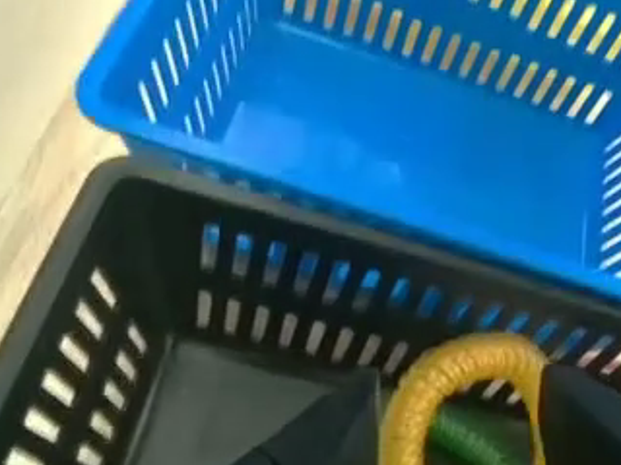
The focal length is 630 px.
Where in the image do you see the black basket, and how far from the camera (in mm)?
(78, 345), 123 mm

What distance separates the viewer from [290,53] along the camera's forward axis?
0.721 ft

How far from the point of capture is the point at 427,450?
15.3cm

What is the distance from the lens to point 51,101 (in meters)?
0.198

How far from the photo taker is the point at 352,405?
3.38 inches

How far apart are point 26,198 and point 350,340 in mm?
95

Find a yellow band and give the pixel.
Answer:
(455, 438)

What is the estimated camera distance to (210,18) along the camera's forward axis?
0.178 meters

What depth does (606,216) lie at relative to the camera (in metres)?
0.197

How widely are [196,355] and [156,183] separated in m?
0.056

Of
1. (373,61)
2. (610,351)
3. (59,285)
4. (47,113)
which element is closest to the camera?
(59,285)

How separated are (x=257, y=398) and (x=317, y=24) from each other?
12.9 centimetres

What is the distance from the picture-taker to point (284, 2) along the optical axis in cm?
22.0

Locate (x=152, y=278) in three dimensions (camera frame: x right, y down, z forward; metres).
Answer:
(-0.034, 0.010, 0.144)

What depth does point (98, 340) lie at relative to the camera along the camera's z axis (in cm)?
13.0

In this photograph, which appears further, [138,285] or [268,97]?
[268,97]

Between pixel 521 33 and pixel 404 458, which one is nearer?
pixel 404 458

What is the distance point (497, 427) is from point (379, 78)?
0.409ft

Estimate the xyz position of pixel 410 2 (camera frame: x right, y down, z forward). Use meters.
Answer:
(0.033, -0.074, 0.207)
